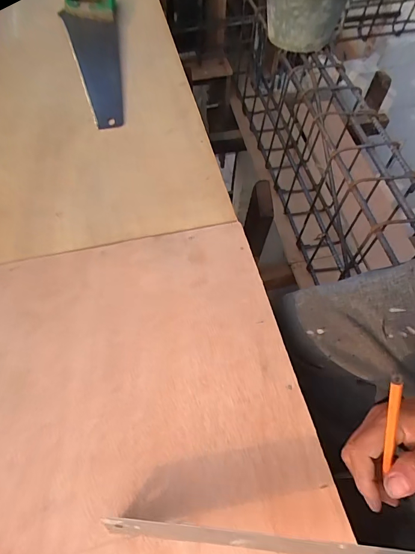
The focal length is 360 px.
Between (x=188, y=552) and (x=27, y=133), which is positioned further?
(x=27, y=133)

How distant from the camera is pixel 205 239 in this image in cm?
51.5

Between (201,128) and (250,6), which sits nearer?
(201,128)

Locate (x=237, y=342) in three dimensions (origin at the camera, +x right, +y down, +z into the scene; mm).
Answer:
(36, 79, 434)

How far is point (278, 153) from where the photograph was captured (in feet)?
4.154

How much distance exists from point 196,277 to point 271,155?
92.1 centimetres

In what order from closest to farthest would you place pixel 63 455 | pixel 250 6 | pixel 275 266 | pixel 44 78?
pixel 63 455
pixel 44 78
pixel 275 266
pixel 250 6

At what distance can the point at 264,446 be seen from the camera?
0.378 m

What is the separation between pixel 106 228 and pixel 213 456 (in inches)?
13.45

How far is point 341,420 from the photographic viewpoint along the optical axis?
57.5 cm

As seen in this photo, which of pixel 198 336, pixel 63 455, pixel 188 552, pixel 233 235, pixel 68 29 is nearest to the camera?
pixel 188 552

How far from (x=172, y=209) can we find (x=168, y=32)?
54.8cm

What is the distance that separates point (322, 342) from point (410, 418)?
15.7cm

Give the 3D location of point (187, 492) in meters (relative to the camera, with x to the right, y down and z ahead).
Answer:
(-0.020, 0.212, 0.355)

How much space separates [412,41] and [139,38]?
130.2 centimetres

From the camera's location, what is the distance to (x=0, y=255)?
498 millimetres

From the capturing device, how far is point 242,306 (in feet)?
1.497

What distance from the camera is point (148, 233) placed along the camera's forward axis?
0.518 m

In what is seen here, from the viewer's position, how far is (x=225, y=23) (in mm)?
1461

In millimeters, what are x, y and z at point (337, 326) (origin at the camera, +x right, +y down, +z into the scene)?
(164, 62, 455)

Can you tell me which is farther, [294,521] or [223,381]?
[223,381]

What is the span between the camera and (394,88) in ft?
5.258

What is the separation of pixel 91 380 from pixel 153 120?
18.09 inches
